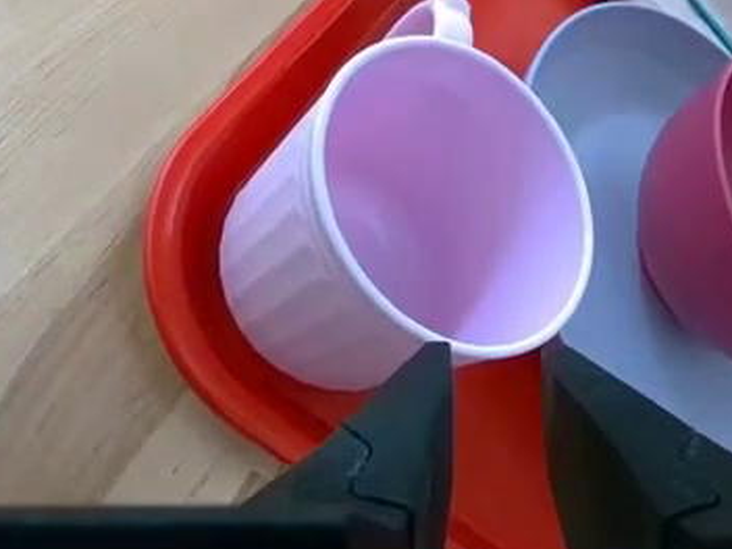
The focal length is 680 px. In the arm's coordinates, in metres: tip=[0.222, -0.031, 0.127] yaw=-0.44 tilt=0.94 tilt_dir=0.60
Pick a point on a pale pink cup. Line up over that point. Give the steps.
Pale pink cup: at (398, 213)
Spot straight below the gripper: (236, 466)
Error right in the image ≈ 0.040 m
Error up in the image ≈ 0.089 m
Image right, in the arm's axes = (cos(yaw), sin(yaw)) = (cos(-0.44), sin(-0.44)) = (0.905, -0.426)
Image up, in the arm's axes = (-sin(yaw), cos(yaw)) = (0.426, 0.905)
Move = error right × image right + error up × image up = 0.040 × (0.905, -0.426) + 0.089 × (0.426, 0.905) = (0.074, 0.064) m
Goal = tip + move = (0.222, -0.031) + (0.074, 0.064) = (0.296, 0.033) m
Length of the move = √(0.074² + 0.064²) = 0.098 m
Lined up to begin with (within 0.02 m)? 0.098 ≥ 0.02, so no
